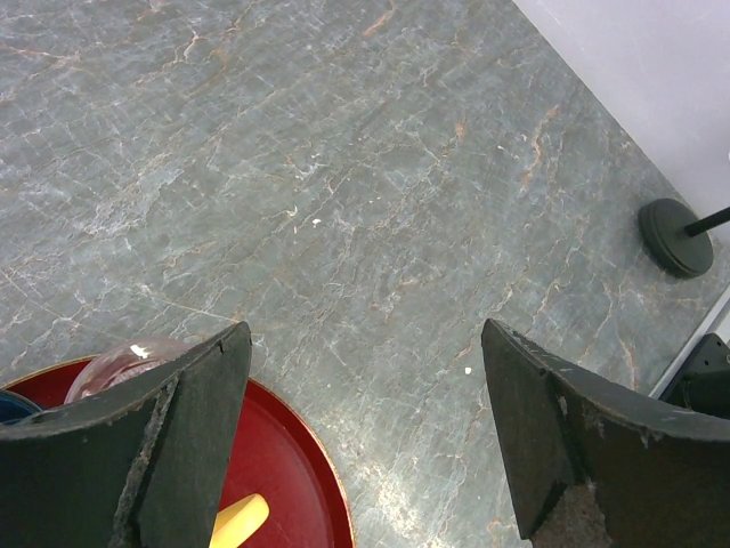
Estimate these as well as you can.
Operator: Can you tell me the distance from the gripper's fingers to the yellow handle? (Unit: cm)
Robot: Approximately 16.2 centimeters.
